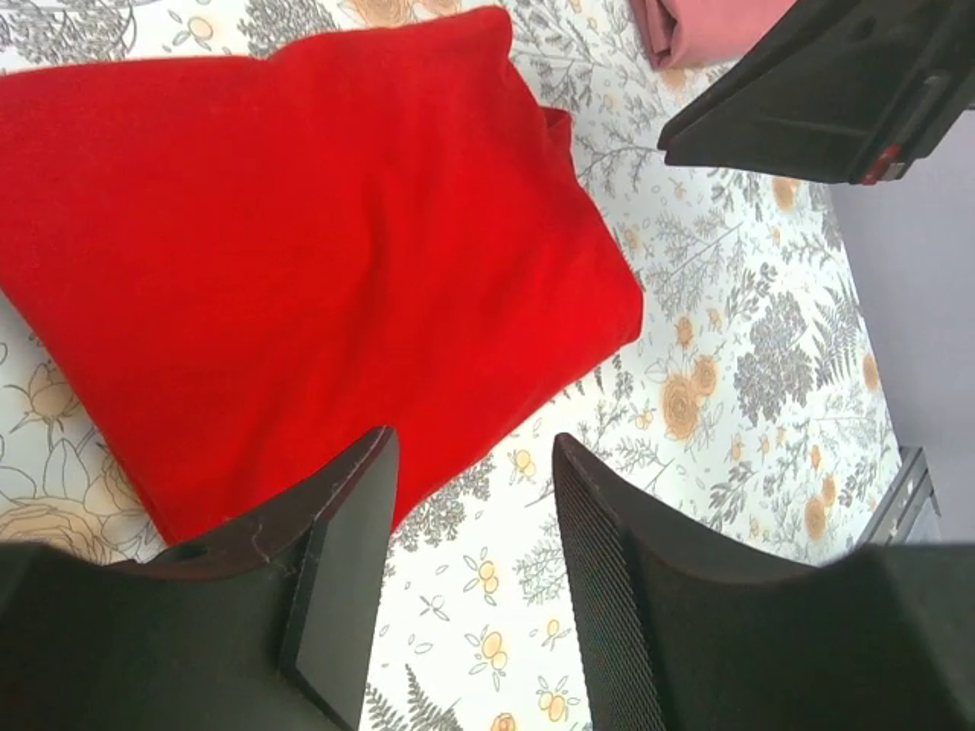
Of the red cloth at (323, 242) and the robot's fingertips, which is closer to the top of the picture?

The red cloth at (323, 242)

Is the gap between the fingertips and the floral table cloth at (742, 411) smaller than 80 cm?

Yes

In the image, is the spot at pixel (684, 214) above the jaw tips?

Yes

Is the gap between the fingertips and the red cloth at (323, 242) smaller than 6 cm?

No

